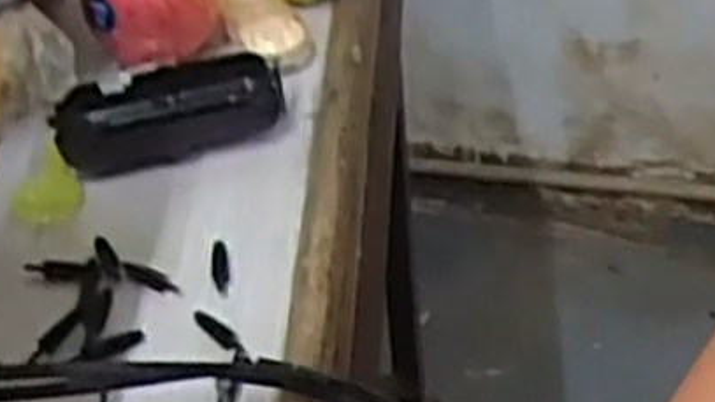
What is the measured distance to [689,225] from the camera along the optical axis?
1514 mm

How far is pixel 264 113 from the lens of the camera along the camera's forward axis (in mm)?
639

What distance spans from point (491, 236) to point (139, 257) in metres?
1.058

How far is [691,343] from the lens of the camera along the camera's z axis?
140.7cm

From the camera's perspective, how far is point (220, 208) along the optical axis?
59.6cm

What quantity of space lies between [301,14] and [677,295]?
0.991 meters

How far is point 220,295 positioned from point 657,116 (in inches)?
38.67

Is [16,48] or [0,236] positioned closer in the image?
[16,48]

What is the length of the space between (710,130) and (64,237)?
996 millimetres

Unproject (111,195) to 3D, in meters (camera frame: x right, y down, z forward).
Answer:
(-0.116, -0.002, 0.608)

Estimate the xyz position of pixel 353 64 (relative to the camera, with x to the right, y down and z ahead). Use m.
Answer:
(-0.002, -0.072, 0.668)

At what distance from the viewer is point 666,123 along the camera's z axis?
143.5 cm

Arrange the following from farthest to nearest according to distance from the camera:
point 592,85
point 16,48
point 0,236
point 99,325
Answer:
1. point 592,85
2. point 0,236
3. point 99,325
4. point 16,48

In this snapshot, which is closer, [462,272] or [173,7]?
[173,7]

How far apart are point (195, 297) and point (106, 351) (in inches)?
1.78

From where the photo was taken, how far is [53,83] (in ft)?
1.642

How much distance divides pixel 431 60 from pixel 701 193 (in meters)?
0.363

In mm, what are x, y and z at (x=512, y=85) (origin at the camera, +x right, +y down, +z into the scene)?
(183, -137, 1483)

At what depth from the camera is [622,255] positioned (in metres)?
1.560

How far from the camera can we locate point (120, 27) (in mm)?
667

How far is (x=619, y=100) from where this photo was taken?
1.434 m

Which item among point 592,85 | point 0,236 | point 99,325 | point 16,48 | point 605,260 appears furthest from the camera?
point 605,260

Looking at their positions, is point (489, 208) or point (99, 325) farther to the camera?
point (489, 208)
